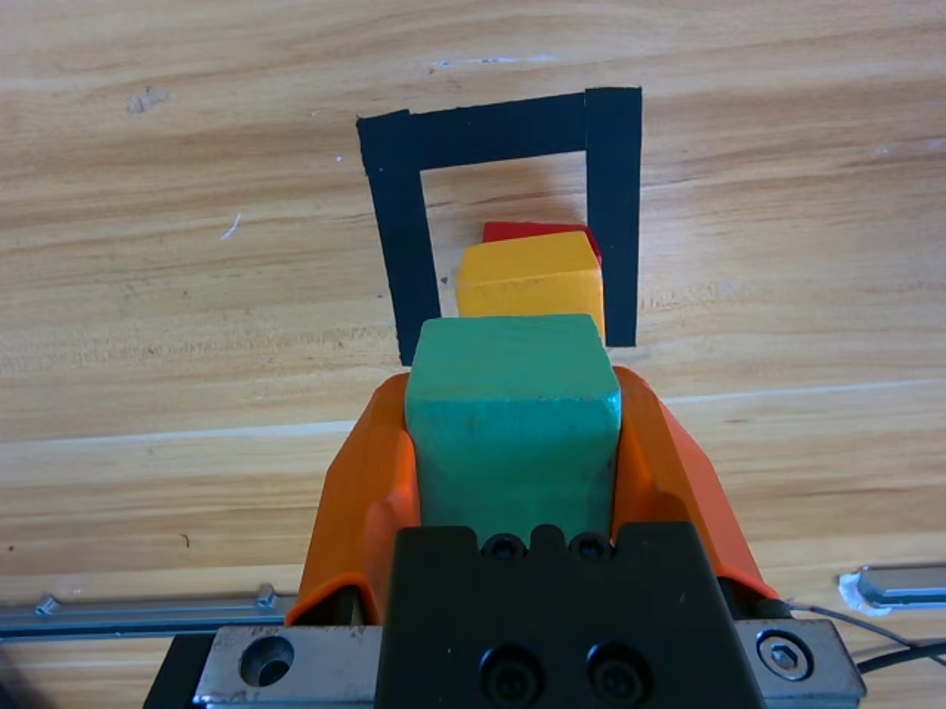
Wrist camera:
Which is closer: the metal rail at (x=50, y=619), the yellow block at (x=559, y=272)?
The yellow block is nearer.
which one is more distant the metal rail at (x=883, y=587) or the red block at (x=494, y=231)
The metal rail, by depth.
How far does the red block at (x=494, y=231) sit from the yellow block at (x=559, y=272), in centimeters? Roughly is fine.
That's roughly 7 cm.
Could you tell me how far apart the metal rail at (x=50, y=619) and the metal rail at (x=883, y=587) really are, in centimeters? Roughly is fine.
Looks like 46 cm.
